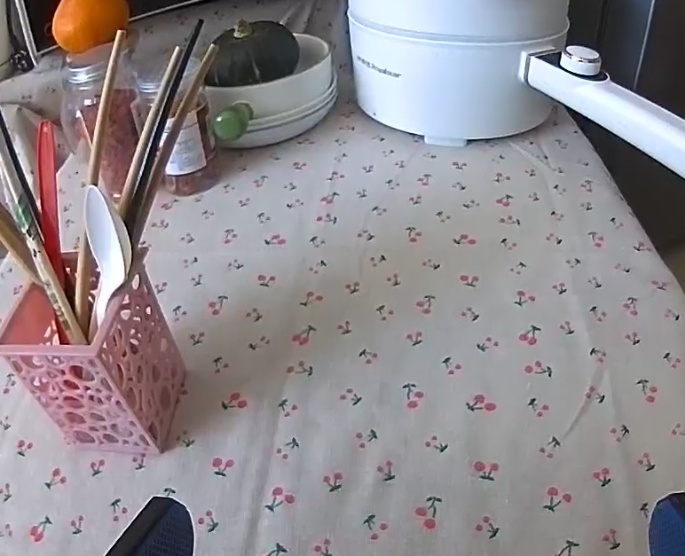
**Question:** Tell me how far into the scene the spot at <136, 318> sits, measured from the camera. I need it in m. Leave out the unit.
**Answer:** 0.283

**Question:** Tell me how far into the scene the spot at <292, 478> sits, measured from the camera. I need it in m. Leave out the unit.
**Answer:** 0.285

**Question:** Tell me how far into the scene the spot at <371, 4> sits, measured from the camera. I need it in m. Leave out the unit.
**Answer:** 0.450

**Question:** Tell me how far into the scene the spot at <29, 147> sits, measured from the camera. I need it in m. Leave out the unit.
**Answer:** 0.607

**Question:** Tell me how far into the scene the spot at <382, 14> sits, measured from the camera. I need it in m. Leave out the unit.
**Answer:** 0.447

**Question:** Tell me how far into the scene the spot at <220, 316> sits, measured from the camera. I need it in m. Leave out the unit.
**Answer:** 0.382

